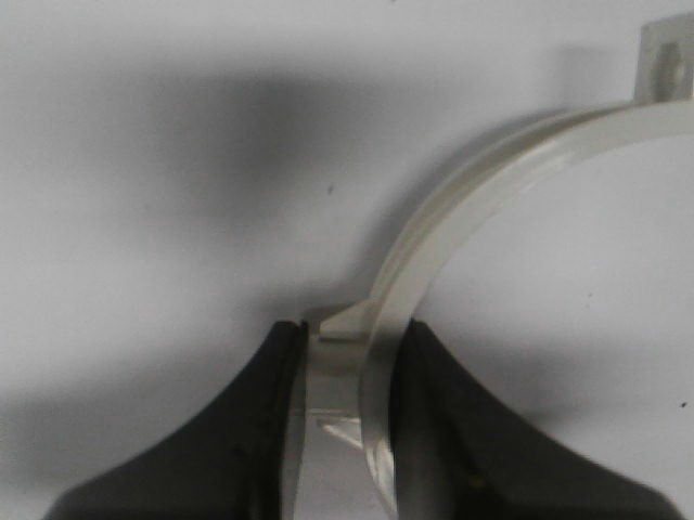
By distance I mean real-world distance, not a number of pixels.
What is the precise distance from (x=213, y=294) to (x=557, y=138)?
84 mm

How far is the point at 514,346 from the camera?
0.490ft

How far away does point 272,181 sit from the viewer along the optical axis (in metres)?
0.127

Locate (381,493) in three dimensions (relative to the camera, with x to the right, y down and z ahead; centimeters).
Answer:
(0.8, 6.0, 12.6)

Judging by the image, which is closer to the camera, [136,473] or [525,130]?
[136,473]

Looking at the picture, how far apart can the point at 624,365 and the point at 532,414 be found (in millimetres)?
32

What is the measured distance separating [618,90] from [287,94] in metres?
0.091

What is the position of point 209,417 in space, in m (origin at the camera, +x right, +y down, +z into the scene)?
(-0.021, 0.027, 0.081)

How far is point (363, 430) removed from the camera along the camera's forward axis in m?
0.122

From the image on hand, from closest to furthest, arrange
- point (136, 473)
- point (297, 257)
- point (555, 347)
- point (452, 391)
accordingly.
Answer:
point (136, 473) → point (452, 391) → point (297, 257) → point (555, 347)

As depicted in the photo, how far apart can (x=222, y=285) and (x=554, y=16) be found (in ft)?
0.358

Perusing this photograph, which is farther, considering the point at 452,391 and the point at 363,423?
the point at 363,423

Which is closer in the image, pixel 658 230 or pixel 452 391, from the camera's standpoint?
pixel 452 391

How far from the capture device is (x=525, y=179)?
11.0cm

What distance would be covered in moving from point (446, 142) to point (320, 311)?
54 millimetres

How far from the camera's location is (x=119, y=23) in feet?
0.379

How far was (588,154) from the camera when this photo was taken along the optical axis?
0.363 feet

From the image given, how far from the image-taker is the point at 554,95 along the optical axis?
142mm

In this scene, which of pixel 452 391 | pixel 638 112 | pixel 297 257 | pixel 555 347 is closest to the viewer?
pixel 452 391

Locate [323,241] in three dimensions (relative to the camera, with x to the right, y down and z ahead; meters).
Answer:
(-0.006, 0.001, 0.132)

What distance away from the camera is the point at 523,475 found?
64mm

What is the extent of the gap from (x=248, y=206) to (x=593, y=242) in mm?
97

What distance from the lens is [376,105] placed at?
0.131m
